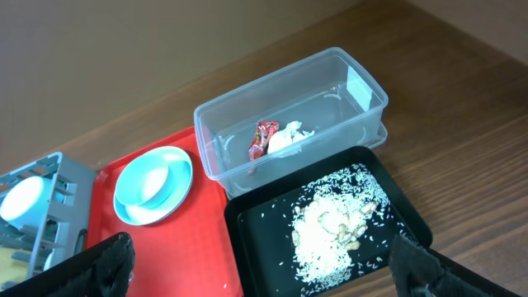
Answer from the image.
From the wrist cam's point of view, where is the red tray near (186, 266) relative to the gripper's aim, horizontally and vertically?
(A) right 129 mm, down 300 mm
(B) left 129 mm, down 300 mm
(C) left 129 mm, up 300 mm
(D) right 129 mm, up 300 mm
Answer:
B
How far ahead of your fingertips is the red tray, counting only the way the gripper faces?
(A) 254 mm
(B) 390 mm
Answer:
A
